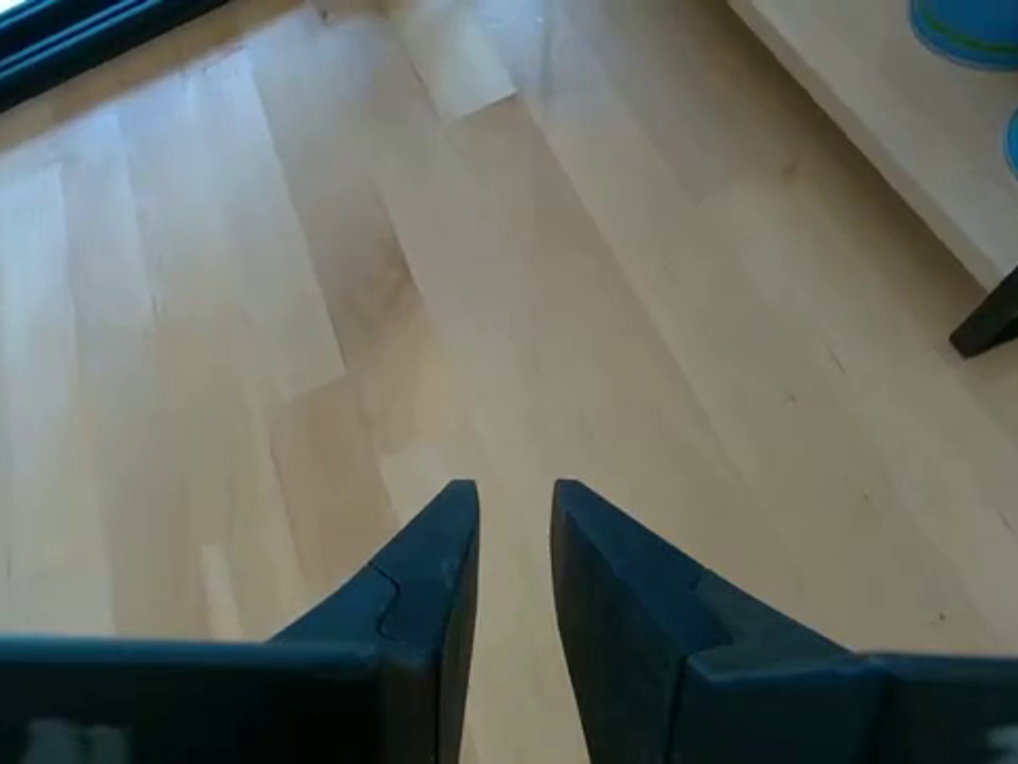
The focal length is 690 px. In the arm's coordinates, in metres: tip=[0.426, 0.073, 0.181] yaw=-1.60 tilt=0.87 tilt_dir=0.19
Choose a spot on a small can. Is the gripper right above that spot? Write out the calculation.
Small can: pixel (989, 32)
Going straight down, the gripper lands at: (595, 652)
Gap right in the image ~ 0.176 m
Gap up in the image ~ 0.208 m
Image right, in the arm's axes = (cos(yaw), sin(yaw)) = (cos(-1.60), sin(-1.60)) = (-0.029, -1.000)
Image up, in the arm's axes = (-sin(yaw), cos(yaw)) = (1.000, -0.029)
Move = gap right * image right + gap up * image up = 0.176 * (-0.029, -1.000) + 0.208 * (1.000, -0.029) = (0.203, -0.182) m
Target = tip + move = (0.426, 0.073) + (0.203, -0.182) = (0.629, -0.109) m
Distance to move = sqrt(0.203**2 + (-0.182)**2) = 0.273 m
Lined up (within 0.02 m)? 0.273 >= 0.02, so no
